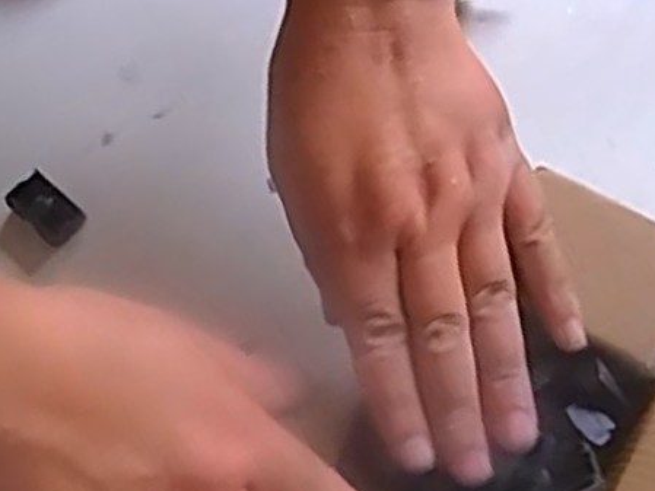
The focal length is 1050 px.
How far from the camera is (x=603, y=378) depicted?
1.244 ft

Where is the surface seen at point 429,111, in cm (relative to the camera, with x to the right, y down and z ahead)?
(3.4, -4.5, 35.1)

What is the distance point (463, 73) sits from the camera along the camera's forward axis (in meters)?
0.359

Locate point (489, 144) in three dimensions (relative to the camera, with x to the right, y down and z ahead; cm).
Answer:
(5.6, -3.4, 35.9)

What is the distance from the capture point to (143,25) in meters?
0.459

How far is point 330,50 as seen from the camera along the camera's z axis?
13.65 inches

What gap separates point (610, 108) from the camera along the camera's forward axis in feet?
1.499

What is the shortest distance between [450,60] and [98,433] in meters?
0.167

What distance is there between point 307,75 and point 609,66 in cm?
17.4

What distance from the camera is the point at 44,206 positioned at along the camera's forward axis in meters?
0.428

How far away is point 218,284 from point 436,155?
12.7 cm

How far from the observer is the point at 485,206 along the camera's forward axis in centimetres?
35.8

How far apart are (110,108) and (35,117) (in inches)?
1.21

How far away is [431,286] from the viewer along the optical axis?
351 mm

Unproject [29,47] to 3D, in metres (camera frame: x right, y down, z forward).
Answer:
(-0.127, -0.084, 0.454)

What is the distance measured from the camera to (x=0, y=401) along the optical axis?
0.965 feet
